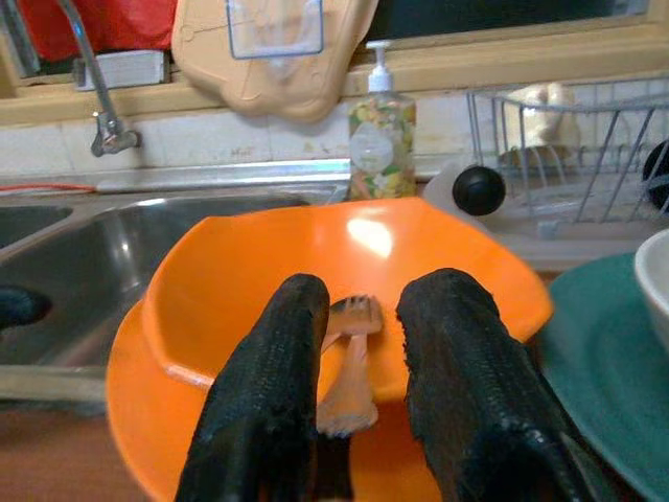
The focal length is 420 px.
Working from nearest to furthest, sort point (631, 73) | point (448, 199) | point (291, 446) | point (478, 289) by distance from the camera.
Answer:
point (291, 446) < point (478, 289) < point (448, 199) < point (631, 73)

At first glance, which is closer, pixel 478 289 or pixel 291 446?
pixel 291 446

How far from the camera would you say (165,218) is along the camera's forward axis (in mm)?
632

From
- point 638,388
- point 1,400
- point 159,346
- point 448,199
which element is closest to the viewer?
point 159,346

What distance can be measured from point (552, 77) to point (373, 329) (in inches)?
19.49

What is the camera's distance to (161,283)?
22.0 cm

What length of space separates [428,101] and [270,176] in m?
0.256

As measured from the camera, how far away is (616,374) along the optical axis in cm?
20.2

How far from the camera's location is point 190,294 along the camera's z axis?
231 mm

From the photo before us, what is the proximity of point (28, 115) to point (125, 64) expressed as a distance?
8.21 inches

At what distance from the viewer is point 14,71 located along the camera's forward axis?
77.2 centimetres

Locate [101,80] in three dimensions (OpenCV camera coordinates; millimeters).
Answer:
(-350, -251, 629)

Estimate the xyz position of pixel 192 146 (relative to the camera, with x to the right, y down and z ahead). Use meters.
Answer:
(-0.234, -0.165, 0.692)

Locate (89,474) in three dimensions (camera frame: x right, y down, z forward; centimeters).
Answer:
(-11.3, 10.5, 19.4)

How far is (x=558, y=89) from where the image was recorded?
439 millimetres

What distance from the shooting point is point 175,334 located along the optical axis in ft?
0.596

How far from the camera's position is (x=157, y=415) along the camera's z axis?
203mm

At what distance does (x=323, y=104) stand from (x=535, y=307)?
0.500 metres

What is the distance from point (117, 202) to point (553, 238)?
1.942 feet

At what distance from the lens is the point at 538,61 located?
55.6cm

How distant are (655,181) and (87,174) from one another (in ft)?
2.671

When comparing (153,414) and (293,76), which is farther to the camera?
(293,76)

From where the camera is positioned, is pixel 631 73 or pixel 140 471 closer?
pixel 140 471
